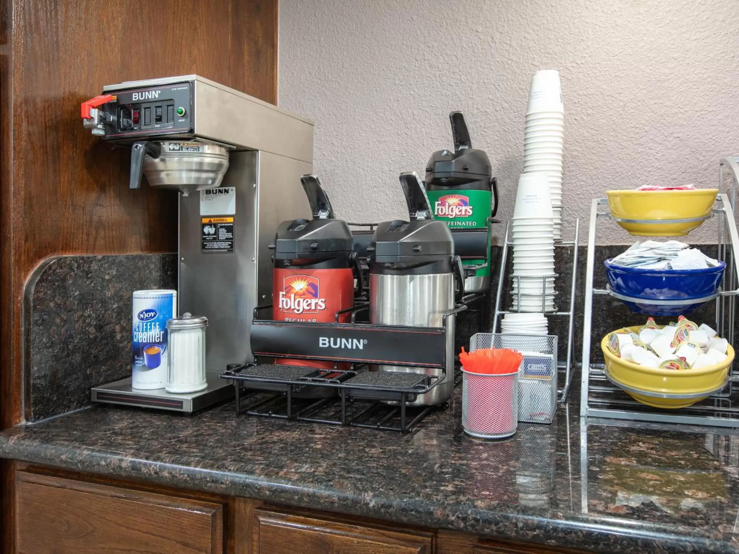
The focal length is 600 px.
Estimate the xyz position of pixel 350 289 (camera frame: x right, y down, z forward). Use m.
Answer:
(-0.04, 0.03, 1.33)

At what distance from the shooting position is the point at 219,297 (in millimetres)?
1438

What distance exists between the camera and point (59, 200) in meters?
1.21

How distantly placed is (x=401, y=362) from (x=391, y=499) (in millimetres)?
345

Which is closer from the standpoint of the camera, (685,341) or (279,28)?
(685,341)

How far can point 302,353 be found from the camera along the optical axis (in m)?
1.22

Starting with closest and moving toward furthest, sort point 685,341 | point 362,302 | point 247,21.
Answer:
point 685,341, point 362,302, point 247,21

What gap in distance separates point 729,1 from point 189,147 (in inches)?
51.8

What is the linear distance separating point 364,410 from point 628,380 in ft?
1.67

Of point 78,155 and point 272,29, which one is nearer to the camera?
point 78,155

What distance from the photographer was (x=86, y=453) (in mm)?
996

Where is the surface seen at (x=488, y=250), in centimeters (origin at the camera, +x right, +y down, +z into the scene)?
(30, -7, 149)

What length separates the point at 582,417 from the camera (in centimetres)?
117

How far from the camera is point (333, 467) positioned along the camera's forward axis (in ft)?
3.02

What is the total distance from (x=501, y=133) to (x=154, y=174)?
0.91 metres

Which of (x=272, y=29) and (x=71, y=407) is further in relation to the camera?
(x=272, y=29)

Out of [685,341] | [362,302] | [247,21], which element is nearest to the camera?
[685,341]

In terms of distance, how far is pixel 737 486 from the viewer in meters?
0.85

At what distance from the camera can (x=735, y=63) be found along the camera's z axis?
1.45 m

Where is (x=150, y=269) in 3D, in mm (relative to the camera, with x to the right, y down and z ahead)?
(-516, -17, 1424)

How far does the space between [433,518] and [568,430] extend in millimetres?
412

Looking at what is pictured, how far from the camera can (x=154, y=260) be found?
4.71 feet

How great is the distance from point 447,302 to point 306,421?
1.19ft
